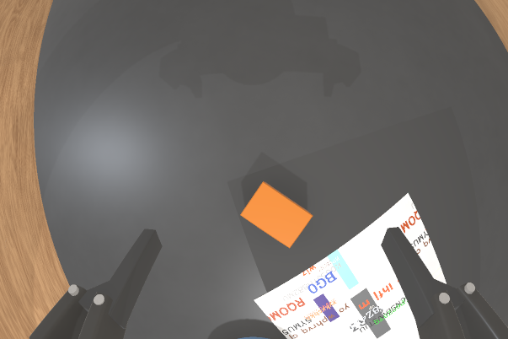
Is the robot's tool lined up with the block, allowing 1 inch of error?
no
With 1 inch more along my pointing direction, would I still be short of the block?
yes
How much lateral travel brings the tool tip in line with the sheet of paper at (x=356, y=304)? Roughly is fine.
4 inches right
